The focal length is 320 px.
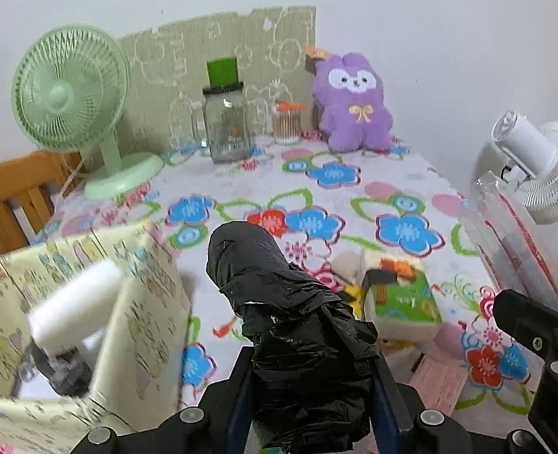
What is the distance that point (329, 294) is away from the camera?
114mm

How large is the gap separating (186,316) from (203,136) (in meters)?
0.506

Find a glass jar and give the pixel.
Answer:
(228, 122)

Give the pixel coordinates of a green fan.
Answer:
(70,104)

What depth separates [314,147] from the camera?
1.939 feet

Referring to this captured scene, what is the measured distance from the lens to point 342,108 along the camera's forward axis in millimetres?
538

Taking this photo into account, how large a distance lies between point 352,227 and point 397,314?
182mm

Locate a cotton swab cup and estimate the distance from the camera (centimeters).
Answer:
(288,122), 59.5 centimeters

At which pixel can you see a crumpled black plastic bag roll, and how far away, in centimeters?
(295, 326), 9.9 centimeters

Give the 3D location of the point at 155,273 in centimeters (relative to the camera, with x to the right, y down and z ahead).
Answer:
(-8.8, 3.1, 21.1)

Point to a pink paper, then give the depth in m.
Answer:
(438,383), 0.184 m

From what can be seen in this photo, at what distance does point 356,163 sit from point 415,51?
348 mm

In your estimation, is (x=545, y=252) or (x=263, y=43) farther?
(x=263, y=43)

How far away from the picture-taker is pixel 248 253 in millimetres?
125

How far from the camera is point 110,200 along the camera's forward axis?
1.681 feet

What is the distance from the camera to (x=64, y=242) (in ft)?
0.744

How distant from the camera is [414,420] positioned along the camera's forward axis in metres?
0.067

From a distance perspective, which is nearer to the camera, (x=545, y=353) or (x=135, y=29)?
(x=545, y=353)

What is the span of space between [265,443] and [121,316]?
0.109 m

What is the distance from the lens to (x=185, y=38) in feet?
1.809

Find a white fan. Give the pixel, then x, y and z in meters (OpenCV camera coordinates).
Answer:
[545, 161], at (0.595, -0.180, 0.524)

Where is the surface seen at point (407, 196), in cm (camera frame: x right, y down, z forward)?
(17.8, -4.7, 41.8)

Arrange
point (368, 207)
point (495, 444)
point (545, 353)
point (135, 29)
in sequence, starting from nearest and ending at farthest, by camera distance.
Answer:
point (495, 444)
point (545, 353)
point (368, 207)
point (135, 29)
